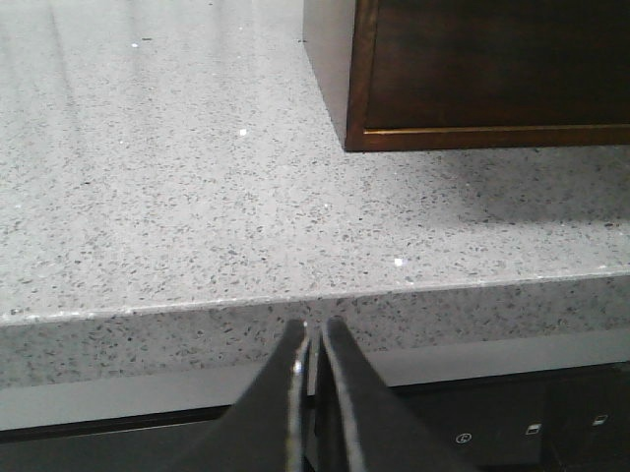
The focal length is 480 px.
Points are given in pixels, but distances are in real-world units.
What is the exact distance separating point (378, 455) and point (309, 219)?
16.7 centimetres

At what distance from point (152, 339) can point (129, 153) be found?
125 mm

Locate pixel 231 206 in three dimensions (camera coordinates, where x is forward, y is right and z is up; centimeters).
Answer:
(23.3, -4.1, 0.3)

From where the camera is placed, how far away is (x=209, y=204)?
235mm

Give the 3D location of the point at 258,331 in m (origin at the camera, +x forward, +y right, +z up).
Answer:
(0.193, -0.023, -0.047)

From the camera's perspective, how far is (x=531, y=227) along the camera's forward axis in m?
0.228

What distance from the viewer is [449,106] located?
27.0cm

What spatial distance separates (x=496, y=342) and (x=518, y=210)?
0.216ft

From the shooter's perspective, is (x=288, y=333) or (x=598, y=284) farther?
(x=598, y=284)

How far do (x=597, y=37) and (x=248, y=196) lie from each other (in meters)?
0.202

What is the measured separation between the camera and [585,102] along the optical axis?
27.9 cm

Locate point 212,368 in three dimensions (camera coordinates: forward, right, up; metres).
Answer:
(0.200, -0.043, -0.064)

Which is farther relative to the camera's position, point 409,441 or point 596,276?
point 596,276

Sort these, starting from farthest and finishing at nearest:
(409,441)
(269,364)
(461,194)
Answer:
1. (461,194)
2. (269,364)
3. (409,441)

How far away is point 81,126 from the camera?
0.977ft

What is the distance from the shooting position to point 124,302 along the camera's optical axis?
18.2cm

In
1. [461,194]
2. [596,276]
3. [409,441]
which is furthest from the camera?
[461,194]

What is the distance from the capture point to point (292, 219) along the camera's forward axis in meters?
0.226

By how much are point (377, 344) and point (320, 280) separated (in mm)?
39

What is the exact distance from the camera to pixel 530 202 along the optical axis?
0.245 meters

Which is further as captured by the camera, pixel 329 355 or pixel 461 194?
pixel 461 194

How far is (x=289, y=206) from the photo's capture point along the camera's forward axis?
23.5cm

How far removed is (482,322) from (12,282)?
0.626 ft
